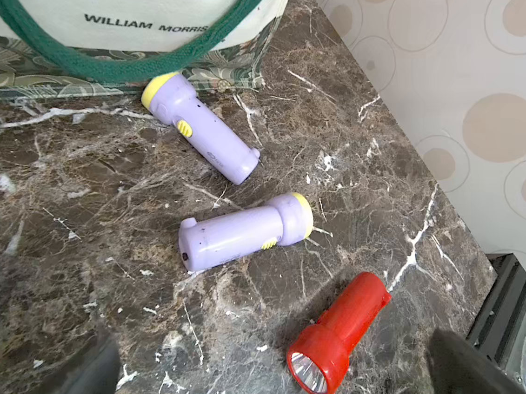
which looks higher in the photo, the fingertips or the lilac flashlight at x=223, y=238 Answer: the lilac flashlight at x=223, y=238
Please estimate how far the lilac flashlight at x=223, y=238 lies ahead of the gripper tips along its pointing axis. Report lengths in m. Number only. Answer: 0.141
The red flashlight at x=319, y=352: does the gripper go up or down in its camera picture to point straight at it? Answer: down
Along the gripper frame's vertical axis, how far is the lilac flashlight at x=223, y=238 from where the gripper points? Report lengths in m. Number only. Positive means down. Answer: 0.070
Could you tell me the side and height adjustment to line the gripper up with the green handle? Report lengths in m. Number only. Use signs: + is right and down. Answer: [-0.116, -0.083]
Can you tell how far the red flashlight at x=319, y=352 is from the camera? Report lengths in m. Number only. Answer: 0.244
